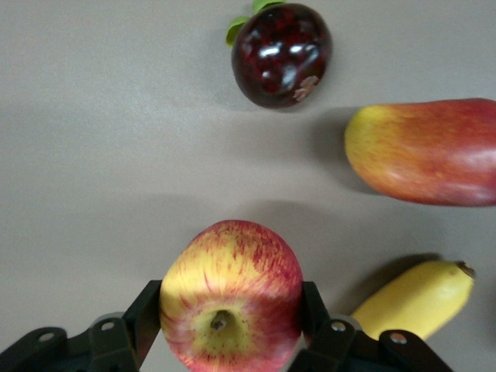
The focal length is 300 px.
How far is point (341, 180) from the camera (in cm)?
22.8
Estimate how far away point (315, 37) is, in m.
0.167
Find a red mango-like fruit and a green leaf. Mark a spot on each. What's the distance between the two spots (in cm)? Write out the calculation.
Red mango-like fruit: at (427, 151), depth: about 16.8 cm
Green leaf: at (235, 29), depth: about 18.4 cm
Difference in the image plane: about 13.4 cm
Depth difference = 18.4 - 16.8 = 1.6 cm
Straight-line distance = sqrt(difference in the image plane^2 + depth difference^2) = sqrt(13.4^2 + 1.6^2) = 13.5 cm
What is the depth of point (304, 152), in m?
0.226
